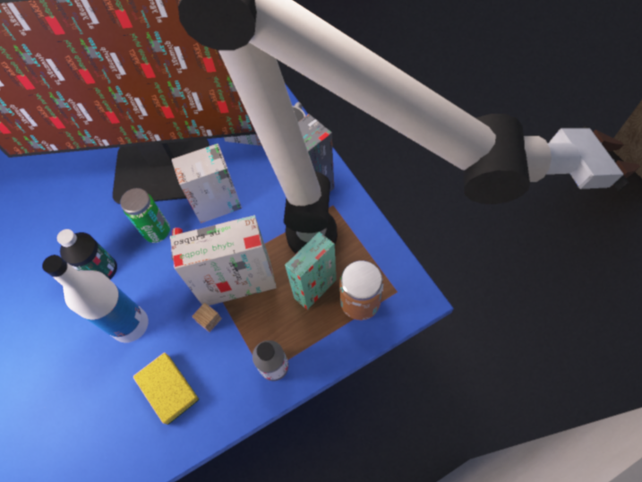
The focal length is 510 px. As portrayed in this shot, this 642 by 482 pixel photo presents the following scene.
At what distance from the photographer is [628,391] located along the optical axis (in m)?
1.59

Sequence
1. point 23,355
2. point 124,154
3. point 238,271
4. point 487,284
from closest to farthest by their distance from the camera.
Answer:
point 238,271 < point 23,355 < point 124,154 < point 487,284

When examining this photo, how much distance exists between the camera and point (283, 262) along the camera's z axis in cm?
107.7

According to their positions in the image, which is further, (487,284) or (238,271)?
(487,284)

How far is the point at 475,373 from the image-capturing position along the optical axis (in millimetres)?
1643

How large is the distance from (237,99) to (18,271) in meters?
0.60

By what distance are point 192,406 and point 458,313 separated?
1.06m

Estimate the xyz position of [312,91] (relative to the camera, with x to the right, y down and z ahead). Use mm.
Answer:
(-39, -647, 2211)

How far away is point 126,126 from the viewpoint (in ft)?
3.44

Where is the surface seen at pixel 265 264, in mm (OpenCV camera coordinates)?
(-103, 44, 941)

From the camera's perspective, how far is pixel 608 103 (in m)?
2.10

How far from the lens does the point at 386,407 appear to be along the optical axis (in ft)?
5.28

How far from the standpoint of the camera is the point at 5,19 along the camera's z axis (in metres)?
0.80

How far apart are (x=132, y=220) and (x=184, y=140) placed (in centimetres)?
21.1

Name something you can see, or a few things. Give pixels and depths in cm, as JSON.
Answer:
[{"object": "cube", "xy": [207, 317], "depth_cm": 99.2}, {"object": "box", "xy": [207, 183], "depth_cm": 101.7}, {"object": "monitor", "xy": [98, 79], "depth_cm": 92.8}, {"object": "bottle", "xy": [85, 253], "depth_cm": 97.8}]

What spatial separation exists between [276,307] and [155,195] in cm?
39.1

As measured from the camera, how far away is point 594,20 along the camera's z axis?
2.32 meters

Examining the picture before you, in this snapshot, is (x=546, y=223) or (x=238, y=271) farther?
(x=546, y=223)
